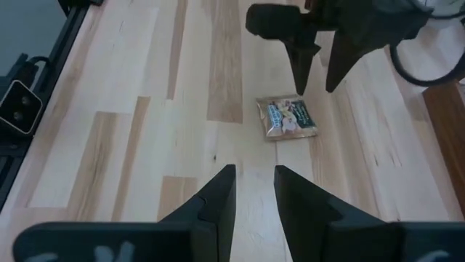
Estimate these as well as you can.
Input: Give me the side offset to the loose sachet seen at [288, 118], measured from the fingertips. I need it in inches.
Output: Just about 2.5 in to the right.
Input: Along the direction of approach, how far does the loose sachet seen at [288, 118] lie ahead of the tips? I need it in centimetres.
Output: 20.6 cm.
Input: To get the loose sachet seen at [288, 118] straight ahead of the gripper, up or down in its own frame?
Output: The gripper should go down.
